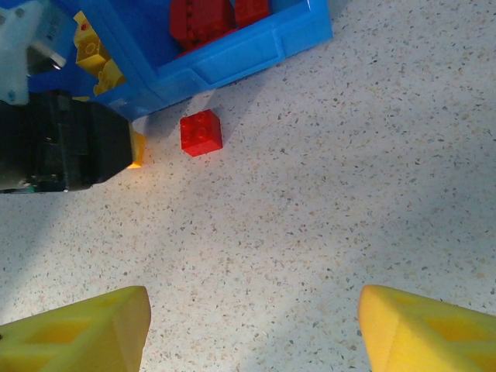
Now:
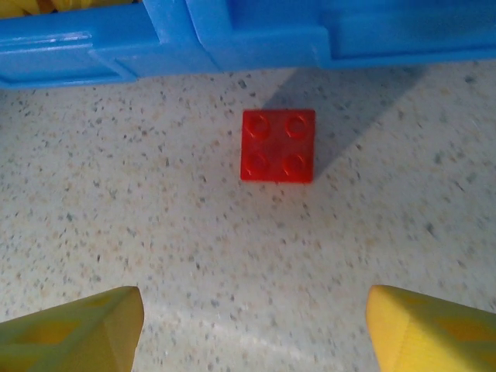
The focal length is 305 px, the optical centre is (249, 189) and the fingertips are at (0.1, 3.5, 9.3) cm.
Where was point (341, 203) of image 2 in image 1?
[238, 153]
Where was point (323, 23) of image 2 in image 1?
[189, 66]
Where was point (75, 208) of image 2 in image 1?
[109, 200]
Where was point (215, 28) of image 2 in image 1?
[150, 80]
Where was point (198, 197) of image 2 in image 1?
[169, 173]
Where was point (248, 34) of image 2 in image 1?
[163, 79]
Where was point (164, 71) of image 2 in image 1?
[143, 112]
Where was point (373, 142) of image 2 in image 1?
[248, 120]
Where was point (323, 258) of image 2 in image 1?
[234, 184]
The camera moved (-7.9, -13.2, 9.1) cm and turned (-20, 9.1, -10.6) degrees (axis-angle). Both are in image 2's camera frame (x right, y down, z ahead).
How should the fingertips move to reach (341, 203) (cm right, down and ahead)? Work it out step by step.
In image 1: (238, 153)
Lens distortion: small
Without the rotation = (238, 153) rotated by (20, -9.1, 10.6) degrees = (203, 27)
Disparity in y = 27 - 203 = -176 px
Pixels from centre = 27 - 189 = -162 px
Depth = (focal length × move down - pixels from centre × move ahead) / disparity = (305 × (-13.2) - (-162) × 9.1) / (-176) = (-4026 - (-1474.2)) / (-176) = -2551.8 / (-176) = 14.5 cm
Right of the camera = (x - centre x) × depth / focal length = (341 - 249) × 14.5 / 305 = 4.4 cm
Down from the camera = (y - centre y) × depth / focal length = (203 - 189) × 14.5 / 305 = 0.7 cm
Offset = (right, down, depth) - fingertips = (4.4, 0.7, 14.5) - (0.1, 3.5, 9.3) = (4.3, -2.8, 5.2) cm
Would the fingertips close on that exact spot? no
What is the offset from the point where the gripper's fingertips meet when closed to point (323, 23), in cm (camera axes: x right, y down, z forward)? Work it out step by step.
In image 1: (189, 66)
Lens distortion: small
Without the rotation = (189, 66) rotated by (20, -9.1, 10.6) degrees = (157, -114)
Disparity in x = 157 - 323 = -166 px
Pixels from centre = 157 - 249 = -92 px
Depth = (focal length × move right - pixels from centre × move ahead) / disparity = (305 × (-7.9) - (-92) × 9.1) / (-166) = (-2409.5 - (-837.2)) / (-166) = -1572.3 / (-166) = 9.5 cm
Right of the camera = (x - centre x) × depth / focal length = (323 - 249) × 9.5 / 305 = 2.3 cm
Down from the camera = (y - centre y) × depth / focal length = (23 - 189) × 9.5 / 305 = -5.2 cm
Offset = (right, down, depth) - fingertips = (2.3, -5.2, 9.5) - (0.1, 3.5, 9.3) = (2.2, -8.7, 0.2) cm
Would the fingertips close on that exact spot? no
